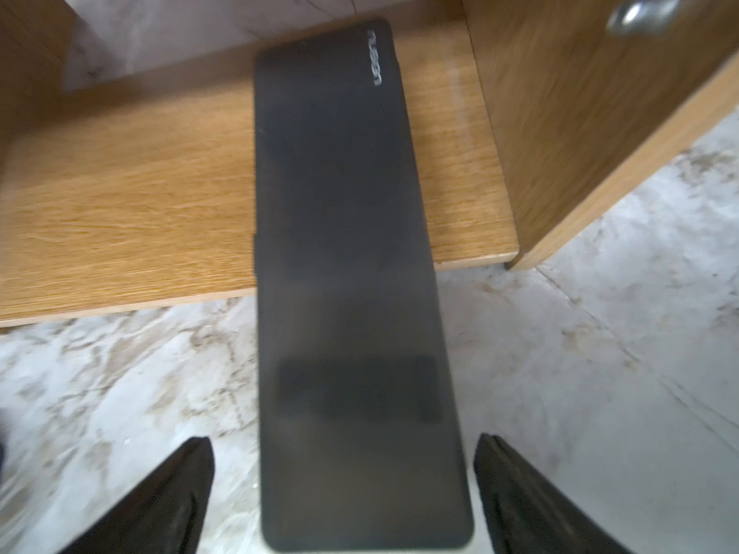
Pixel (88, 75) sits 0.23 m from the camera.
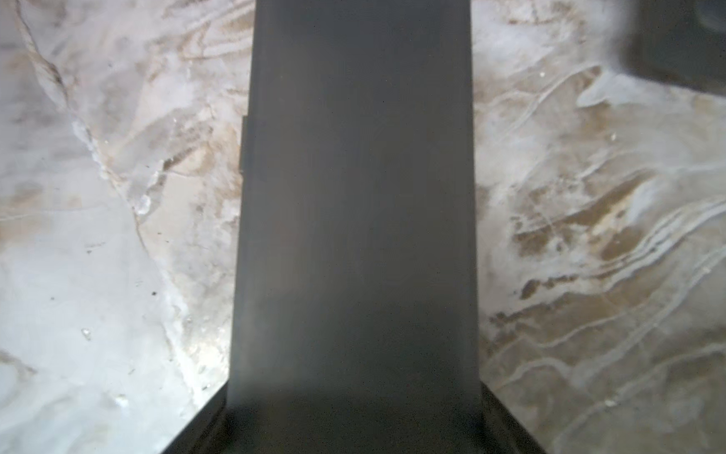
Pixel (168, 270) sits 0.12 m from the camera.
